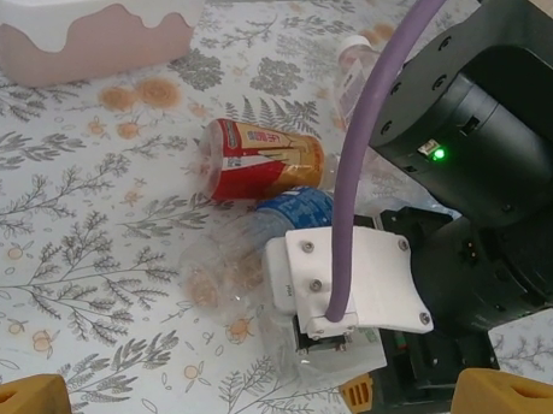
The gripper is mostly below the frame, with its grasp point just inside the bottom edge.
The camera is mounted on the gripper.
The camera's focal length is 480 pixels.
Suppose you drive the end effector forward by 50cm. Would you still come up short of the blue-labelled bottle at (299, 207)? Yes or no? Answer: No.
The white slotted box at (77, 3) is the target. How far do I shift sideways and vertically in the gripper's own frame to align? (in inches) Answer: To line the gripper up with the white slotted box at (77, 3) in its own frame, it should move 5.4in left and 2.6in up.
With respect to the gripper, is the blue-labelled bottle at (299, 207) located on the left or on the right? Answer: The answer is right.
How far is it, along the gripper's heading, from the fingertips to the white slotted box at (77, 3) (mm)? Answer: I'd say 324mm.
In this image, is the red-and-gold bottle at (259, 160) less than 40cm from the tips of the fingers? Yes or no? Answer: Yes.
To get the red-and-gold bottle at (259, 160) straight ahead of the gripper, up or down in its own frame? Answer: In gripper coordinates, pointing straight at the red-and-gold bottle at (259, 160) requires the gripper to move down.
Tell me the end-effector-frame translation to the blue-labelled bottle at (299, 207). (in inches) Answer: Measured from the fingertips in the end effector's frame, the blue-labelled bottle at (299, 207) lies 1.2in right, 2.8in down and 10.0in forward.
